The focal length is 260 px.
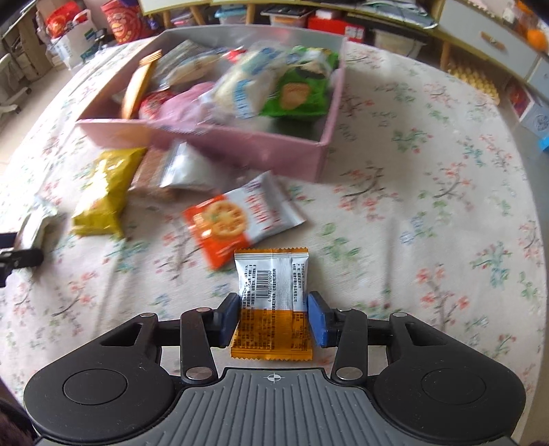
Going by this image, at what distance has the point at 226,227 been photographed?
174 millimetres

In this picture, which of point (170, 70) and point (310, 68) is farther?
point (170, 70)

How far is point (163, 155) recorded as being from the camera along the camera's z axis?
185 millimetres

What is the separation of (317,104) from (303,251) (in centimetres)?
12.5

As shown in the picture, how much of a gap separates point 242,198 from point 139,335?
4.98 inches

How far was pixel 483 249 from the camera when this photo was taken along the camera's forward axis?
0.169 meters

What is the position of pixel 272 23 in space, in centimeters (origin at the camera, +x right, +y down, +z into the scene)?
(-1.3, -91.0, 80.9)

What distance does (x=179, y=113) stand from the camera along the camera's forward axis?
0.168 meters

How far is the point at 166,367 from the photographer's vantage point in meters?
0.146

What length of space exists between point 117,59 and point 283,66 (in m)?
0.371

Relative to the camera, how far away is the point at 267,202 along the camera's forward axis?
0.591ft

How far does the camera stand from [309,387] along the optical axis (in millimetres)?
53

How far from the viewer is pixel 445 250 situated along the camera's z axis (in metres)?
0.172

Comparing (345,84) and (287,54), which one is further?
(345,84)

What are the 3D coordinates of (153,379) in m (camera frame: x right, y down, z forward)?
(-0.030, 0.035, 0.051)

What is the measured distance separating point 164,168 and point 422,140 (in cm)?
24.0

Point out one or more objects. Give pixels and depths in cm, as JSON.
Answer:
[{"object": "orange-and-white packet", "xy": [273, 302], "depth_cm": 13.6}]

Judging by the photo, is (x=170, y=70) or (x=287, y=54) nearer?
(x=287, y=54)
